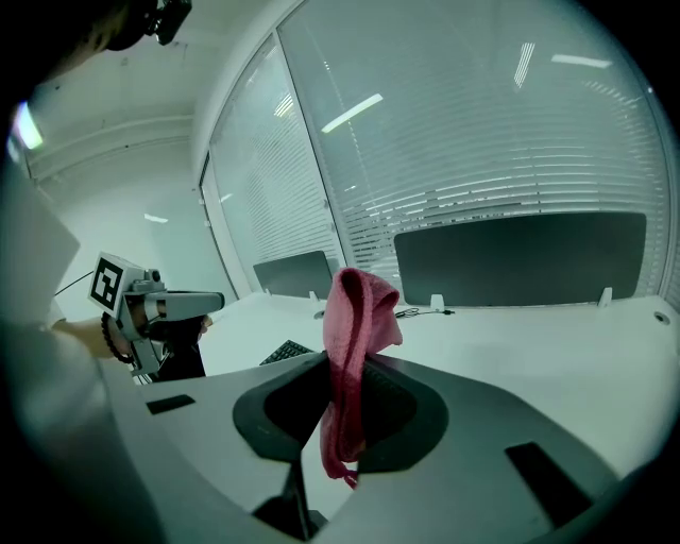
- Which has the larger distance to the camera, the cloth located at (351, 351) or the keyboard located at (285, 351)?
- The keyboard.
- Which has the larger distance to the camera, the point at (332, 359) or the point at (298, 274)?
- The point at (298, 274).
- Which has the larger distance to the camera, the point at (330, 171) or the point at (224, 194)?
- The point at (224, 194).
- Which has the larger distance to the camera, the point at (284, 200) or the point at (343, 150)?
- The point at (284, 200).
